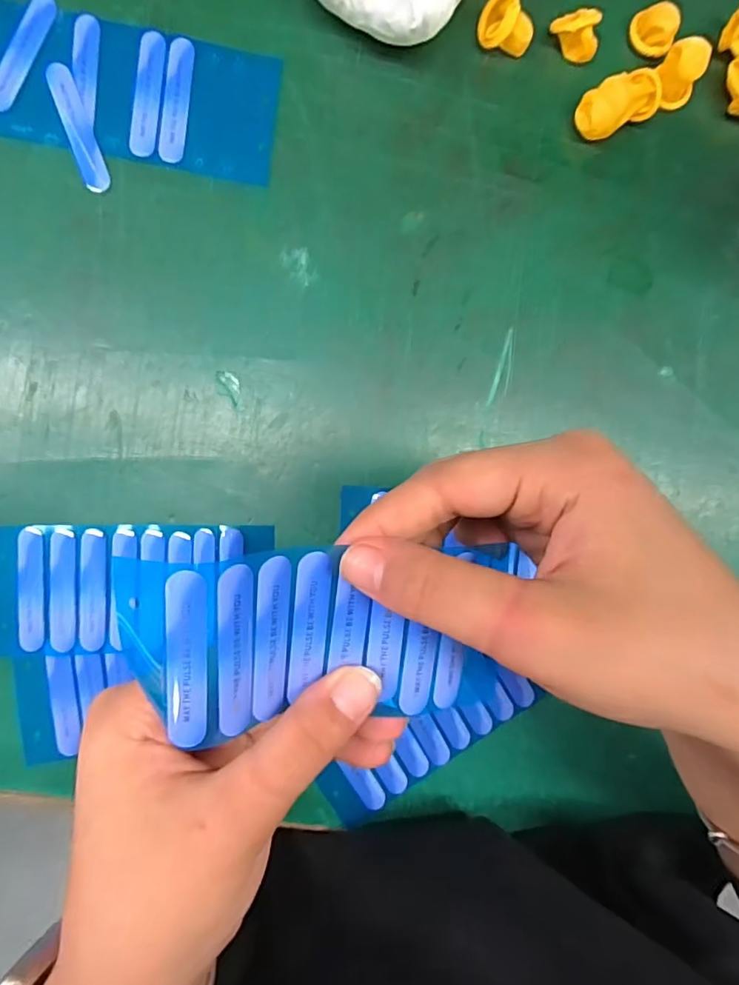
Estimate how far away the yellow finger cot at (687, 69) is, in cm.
24.5
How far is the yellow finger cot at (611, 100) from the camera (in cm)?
24.5
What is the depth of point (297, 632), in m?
0.152
